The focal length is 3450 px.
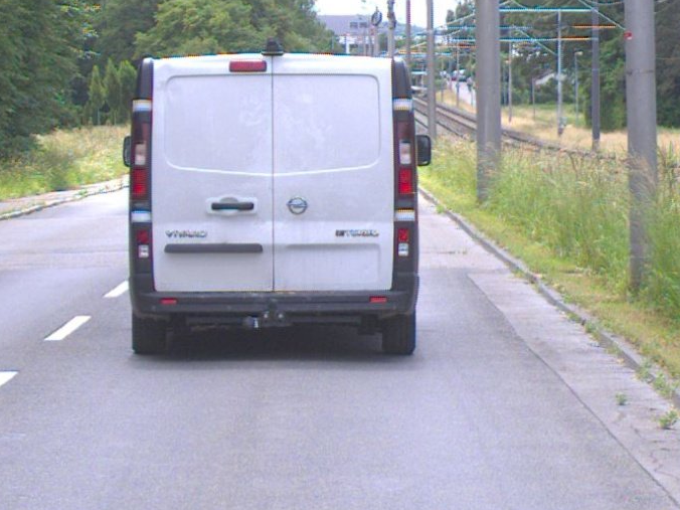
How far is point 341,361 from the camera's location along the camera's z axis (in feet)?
70.5

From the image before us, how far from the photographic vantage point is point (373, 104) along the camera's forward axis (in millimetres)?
20994

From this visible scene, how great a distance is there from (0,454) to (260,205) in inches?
224

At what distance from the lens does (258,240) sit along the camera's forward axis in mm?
20934

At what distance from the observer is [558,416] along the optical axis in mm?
17652

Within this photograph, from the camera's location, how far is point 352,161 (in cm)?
2097

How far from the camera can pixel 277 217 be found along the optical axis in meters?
20.9

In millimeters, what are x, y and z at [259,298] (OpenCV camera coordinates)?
(-494, 262, 20963)

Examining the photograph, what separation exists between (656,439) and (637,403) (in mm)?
1940

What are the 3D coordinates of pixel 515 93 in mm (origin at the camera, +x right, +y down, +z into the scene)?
(2884, -2642, 56483)

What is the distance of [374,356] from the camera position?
22189 mm

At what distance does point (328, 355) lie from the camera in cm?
2203

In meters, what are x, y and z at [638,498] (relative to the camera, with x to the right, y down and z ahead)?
(1.22, 0.99, 14.11)

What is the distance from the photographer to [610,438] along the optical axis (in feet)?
54.7
